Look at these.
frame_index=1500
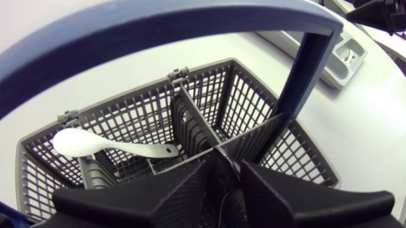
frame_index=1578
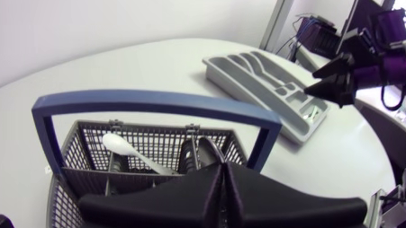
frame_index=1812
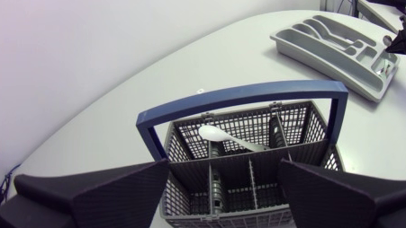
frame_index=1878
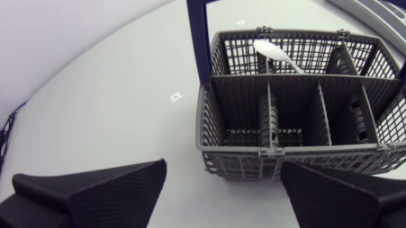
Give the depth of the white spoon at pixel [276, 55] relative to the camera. 206 millimeters
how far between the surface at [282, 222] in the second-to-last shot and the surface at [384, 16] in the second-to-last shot 1157 millimeters
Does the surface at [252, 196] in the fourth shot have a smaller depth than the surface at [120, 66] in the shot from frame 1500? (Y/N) Y
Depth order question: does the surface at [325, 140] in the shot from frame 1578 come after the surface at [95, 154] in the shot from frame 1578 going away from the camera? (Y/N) Y
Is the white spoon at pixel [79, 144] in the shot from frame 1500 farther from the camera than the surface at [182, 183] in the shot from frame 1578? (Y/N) Y
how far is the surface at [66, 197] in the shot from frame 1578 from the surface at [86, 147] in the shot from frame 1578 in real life 82 millimeters
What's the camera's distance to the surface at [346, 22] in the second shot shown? 886 millimeters
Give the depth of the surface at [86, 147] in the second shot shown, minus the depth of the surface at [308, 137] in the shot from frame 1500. 107 millimeters
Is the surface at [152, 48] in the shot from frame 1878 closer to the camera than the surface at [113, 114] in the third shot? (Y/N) Y
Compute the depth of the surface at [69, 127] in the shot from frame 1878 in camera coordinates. 387 millimeters
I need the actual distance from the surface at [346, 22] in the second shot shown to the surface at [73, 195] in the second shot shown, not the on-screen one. 1362 millimeters
